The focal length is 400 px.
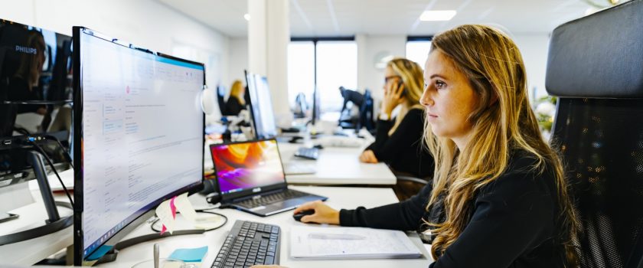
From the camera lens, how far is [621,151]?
2.49ft

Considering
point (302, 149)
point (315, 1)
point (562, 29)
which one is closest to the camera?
point (562, 29)

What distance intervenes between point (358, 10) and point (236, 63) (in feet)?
14.0

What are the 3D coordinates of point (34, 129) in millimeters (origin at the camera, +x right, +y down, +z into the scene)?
(-704, -10, 979)

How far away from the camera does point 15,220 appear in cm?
96

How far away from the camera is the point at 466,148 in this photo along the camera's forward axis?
885 millimetres

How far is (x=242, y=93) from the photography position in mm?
6051

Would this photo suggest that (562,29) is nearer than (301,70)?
Yes

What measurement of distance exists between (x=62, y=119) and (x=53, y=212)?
27cm

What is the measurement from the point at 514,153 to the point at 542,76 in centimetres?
935

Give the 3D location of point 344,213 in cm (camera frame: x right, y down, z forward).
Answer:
(6, 23, 115)

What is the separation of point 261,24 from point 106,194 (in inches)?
118

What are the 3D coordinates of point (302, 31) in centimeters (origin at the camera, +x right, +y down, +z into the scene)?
(-40, -221, 863)

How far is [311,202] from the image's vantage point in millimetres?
1227

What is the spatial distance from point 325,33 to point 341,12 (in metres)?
2.19

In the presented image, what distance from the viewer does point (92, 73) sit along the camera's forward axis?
0.66 m

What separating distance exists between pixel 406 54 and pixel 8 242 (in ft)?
29.3

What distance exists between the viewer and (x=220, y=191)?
129cm

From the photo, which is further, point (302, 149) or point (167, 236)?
point (302, 149)

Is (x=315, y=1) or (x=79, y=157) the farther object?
(x=315, y=1)

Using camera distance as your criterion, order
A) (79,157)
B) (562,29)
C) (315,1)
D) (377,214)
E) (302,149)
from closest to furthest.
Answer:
(79,157) → (562,29) → (377,214) → (302,149) → (315,1)

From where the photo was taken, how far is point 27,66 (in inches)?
35.9

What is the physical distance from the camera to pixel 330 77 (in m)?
9.55
